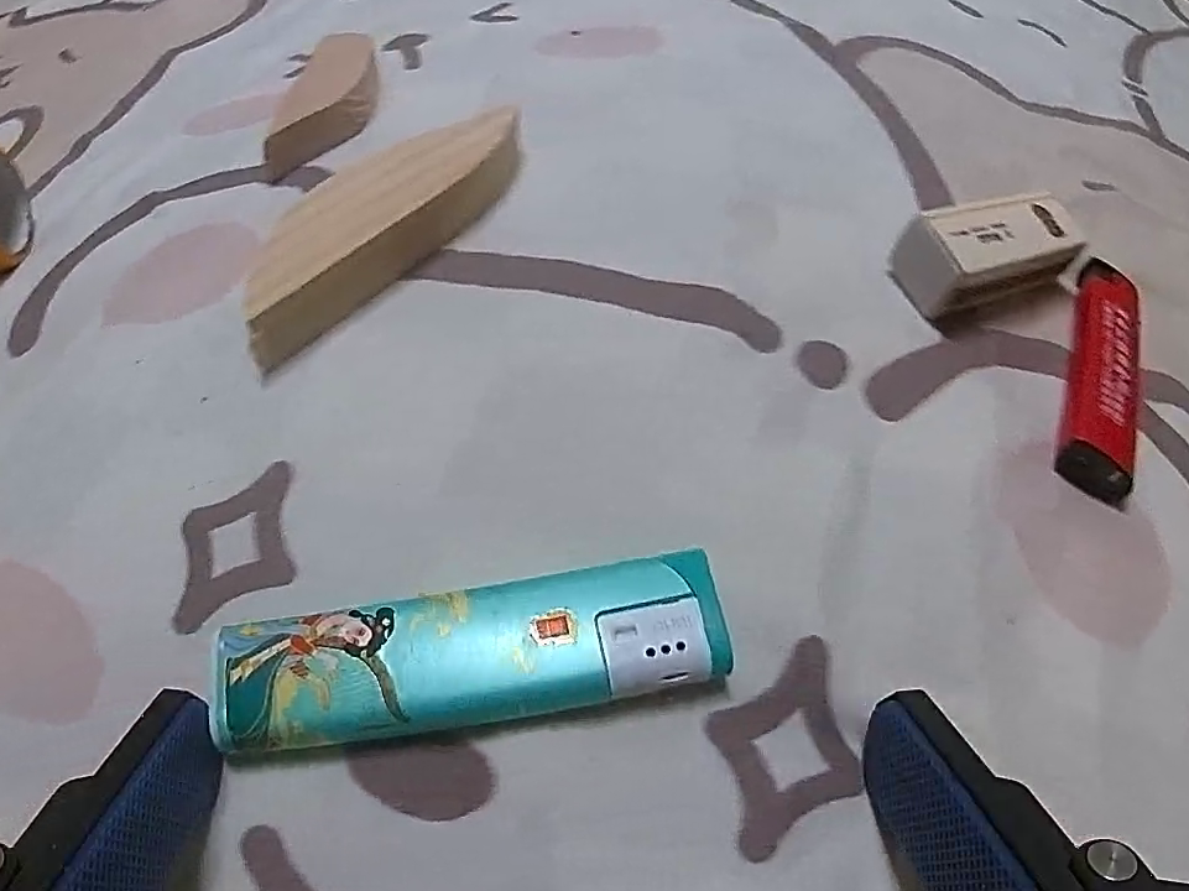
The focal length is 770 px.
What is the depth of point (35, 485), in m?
0.143
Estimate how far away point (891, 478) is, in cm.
13.2
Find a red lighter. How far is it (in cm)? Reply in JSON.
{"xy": [1099, 411], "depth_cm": 13.0}
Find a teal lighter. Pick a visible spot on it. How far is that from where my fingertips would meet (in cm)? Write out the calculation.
Where the fingertips would meet: pixel (553, 688), depth ≈ 12.9 cm
Teal lighter: pixel (542, 645), depth ≈ 10.9 cm
Forward = object depth - fingertip depth = 10.9 - 12.9 = -2.0 cm
Right of the fingertips ≈ -0.2 cm
Down from the fingertips ≈ -1.2 cm
Distance = sqrt(forward^2 + right^2 + down^2) = sqrt((-2.0)^2 + (-0.2)^2 + (-1.2)^2) = 2.3 cm
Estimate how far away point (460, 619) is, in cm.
11.1
